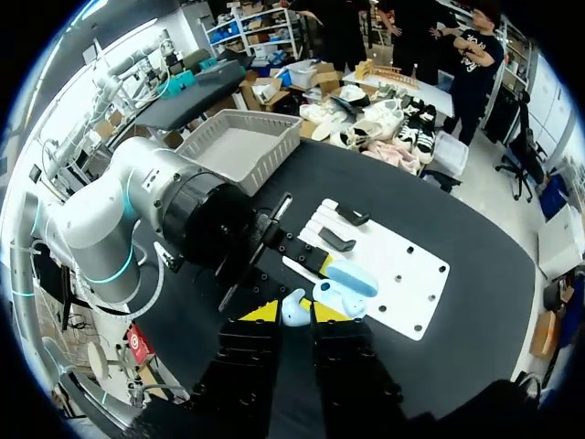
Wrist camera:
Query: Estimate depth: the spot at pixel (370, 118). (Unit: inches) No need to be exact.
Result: 30in
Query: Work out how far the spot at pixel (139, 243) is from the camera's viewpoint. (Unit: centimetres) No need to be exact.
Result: 45cm
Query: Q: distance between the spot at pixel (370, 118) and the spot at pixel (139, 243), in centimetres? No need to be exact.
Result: 106cm
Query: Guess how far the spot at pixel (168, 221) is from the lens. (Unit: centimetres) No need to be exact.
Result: 11cm
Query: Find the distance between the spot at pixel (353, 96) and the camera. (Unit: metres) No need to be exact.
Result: 0.79m
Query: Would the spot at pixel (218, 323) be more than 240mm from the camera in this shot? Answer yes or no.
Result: Yes
